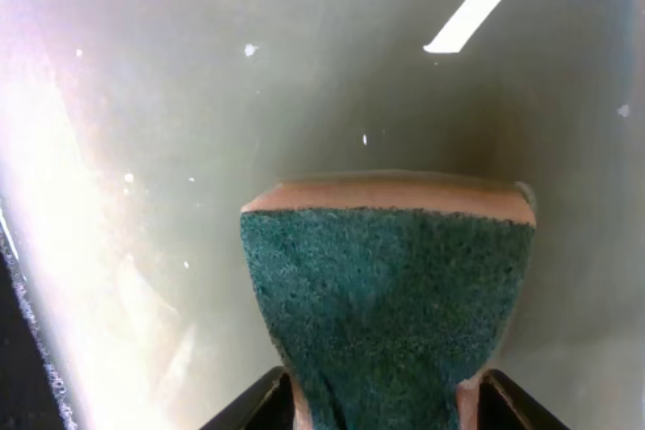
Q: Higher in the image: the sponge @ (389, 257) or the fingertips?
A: The sponge @ (389, 257).
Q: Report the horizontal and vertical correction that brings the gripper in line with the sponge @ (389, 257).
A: Right: 0.1 cm, then up: 3.6 cm.
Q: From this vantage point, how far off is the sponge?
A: 7.6 cm.
